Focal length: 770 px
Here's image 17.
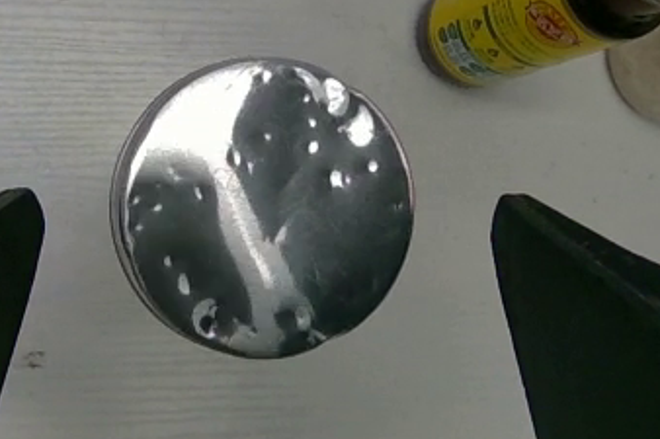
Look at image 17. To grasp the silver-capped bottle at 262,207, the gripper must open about 5.6 centimetres.
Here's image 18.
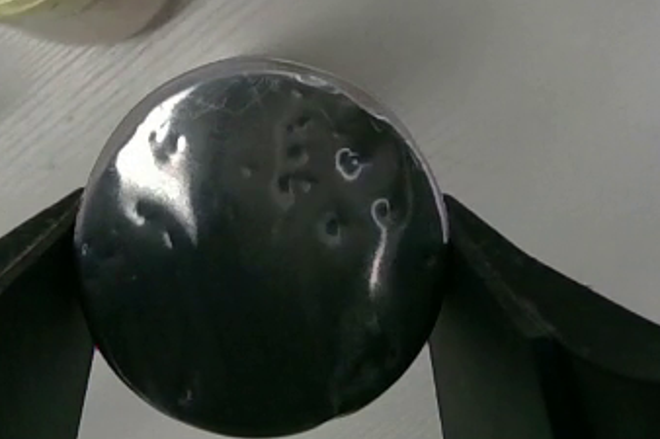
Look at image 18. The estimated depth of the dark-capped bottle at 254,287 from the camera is 11.1 centimetres.
